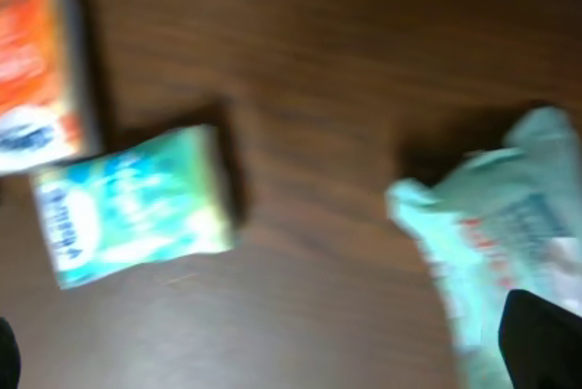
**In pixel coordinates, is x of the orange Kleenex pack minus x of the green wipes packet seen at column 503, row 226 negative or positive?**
Negative

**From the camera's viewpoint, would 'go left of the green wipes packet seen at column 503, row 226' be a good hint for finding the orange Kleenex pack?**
Yes

